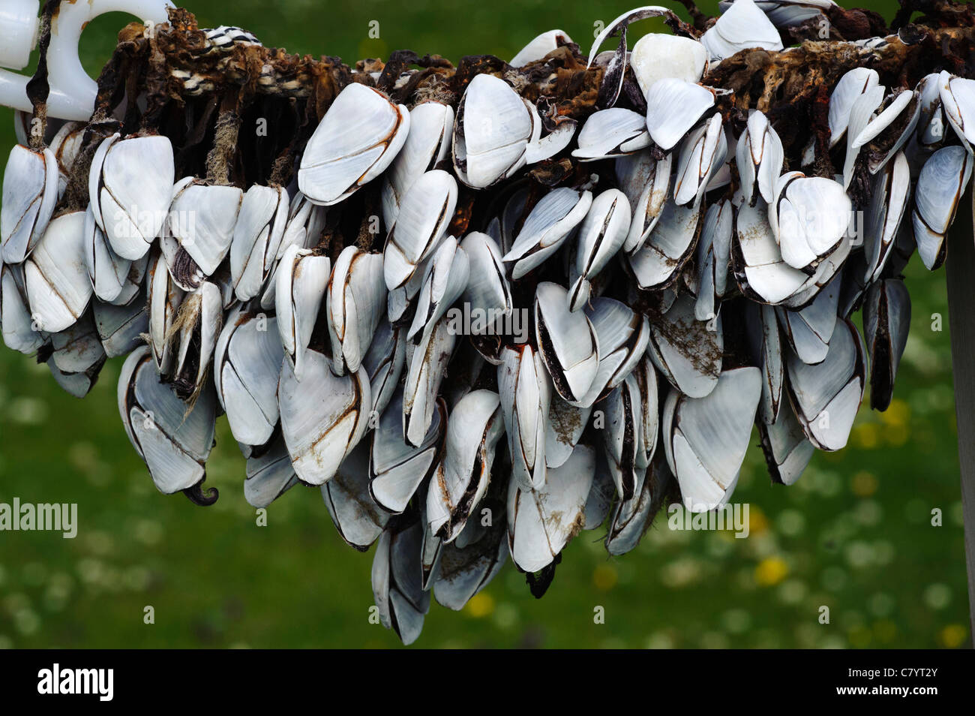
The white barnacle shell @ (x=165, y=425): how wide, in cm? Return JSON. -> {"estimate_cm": 2.3}
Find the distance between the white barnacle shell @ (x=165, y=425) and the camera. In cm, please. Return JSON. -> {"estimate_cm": 34.5}
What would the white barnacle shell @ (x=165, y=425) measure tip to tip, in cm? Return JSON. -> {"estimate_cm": 3.6}
